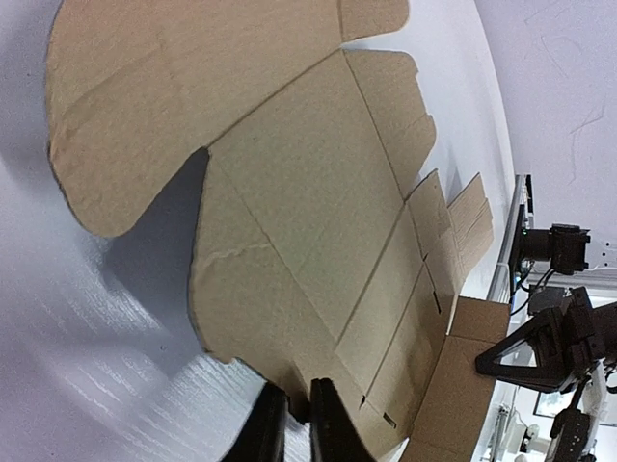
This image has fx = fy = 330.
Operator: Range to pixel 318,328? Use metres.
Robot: About 0.146 metres.
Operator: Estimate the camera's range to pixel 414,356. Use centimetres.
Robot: About 22.4 centimetres.
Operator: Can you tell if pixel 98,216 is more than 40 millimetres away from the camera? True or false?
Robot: True.
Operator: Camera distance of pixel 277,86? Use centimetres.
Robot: About 12.5 centimetres.
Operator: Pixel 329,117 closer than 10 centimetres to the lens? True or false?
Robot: False.
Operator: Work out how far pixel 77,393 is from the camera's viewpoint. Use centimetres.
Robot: About 7.5 centimetres.
